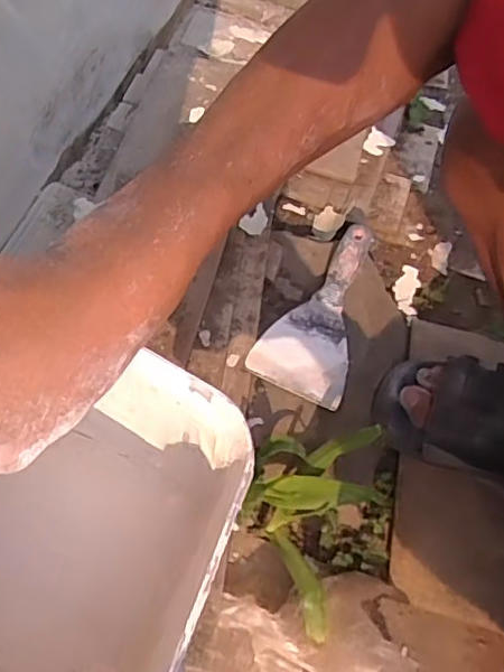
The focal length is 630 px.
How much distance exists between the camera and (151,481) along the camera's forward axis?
327 millimetres

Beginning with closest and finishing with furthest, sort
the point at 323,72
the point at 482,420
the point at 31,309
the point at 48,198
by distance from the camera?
the point at 31,309 < the point at 323,72 < the point at 482,420 < the point at 48,198

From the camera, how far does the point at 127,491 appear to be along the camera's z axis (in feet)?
1.06

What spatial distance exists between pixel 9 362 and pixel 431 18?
218 mm

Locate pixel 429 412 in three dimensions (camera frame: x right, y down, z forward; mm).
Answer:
(175, 73, 648)

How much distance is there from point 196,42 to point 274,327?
491 mm

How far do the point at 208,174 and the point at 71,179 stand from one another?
548mm

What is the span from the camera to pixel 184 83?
2.406 ft

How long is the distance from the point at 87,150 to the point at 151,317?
0.60 m

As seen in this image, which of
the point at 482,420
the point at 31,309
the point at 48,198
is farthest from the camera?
the point at 48,198

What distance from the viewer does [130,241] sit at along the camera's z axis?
22.0cm

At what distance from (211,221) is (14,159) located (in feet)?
1.55

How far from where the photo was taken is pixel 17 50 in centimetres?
55.2

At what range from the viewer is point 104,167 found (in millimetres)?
738

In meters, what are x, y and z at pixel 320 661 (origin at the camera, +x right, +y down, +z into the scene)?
(0.053, 0.254, 0.544)

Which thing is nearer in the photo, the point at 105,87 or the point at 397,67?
the point at 397,67

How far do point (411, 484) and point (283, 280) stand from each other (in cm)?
23.9

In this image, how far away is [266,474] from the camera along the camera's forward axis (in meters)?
0.61

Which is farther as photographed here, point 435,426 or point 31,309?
point 435,426

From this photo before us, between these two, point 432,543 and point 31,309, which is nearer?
point 31,309

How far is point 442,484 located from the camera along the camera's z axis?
2.135 ft

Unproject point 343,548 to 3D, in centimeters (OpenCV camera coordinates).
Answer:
(8.4, 19.4, 62.3)

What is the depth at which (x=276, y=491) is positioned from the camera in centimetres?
54.9
